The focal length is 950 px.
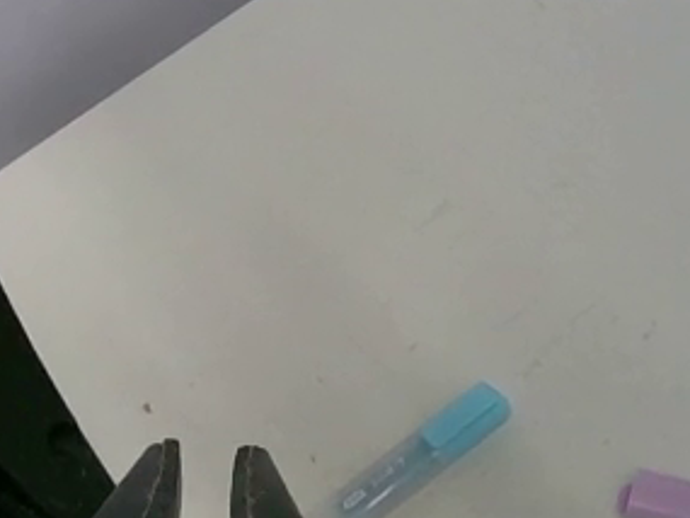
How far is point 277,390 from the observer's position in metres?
0.523

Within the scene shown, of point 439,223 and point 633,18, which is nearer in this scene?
point 439,223

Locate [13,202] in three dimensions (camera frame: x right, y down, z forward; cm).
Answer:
(-23.4, -4.0, 65.7)

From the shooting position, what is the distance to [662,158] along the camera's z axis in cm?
56.6

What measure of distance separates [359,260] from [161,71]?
0.242 m

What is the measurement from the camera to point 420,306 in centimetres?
53.8

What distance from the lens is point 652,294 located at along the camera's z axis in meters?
0.514

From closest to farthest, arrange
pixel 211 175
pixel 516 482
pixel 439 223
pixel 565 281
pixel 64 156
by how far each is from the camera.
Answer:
pixel 516 482, pixel 565 281, pixel 439 223, pixel 211 175, pixel 64 156

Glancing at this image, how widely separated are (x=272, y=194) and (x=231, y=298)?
0.080m

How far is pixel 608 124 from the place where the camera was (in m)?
0.588

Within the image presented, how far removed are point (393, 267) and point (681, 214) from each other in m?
0.158

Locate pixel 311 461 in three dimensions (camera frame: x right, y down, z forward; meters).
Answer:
(-0.018, 0.107, 0.493)

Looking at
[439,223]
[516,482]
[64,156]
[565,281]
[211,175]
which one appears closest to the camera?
[516,482]

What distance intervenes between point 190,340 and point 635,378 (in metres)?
0.247

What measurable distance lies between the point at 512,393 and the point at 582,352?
0.042 metres

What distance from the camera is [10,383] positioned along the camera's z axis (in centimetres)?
16.8

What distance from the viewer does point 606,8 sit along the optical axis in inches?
25.39

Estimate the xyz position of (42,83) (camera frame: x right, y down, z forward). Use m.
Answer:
(-0.228, -0.131, 0.711)

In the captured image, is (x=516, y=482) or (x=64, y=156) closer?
(x=516, y=482)

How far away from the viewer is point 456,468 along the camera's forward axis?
1.561 feet

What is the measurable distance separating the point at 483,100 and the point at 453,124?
0.97 inches

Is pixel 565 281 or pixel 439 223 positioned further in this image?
pixel 439 223

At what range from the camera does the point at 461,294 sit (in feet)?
1.763
